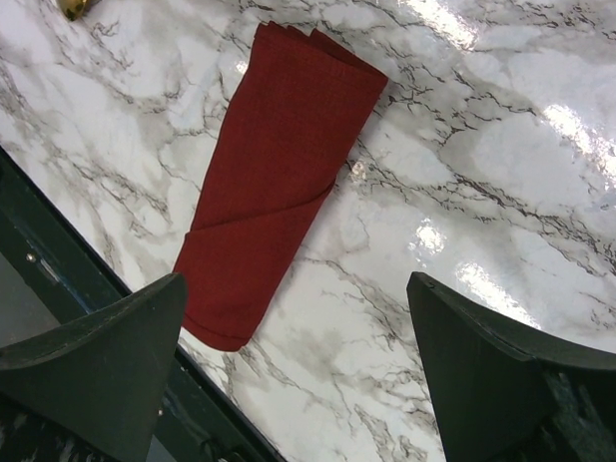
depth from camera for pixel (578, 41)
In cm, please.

Around 19.1 cm.

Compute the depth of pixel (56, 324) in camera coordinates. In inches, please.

Around 19.4 in.

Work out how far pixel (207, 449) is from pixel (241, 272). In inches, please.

Around 9.3 in.

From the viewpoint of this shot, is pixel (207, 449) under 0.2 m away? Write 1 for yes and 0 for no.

0

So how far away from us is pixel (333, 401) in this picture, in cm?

Around 32.9 cm.

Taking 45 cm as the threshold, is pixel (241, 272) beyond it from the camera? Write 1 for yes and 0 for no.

0

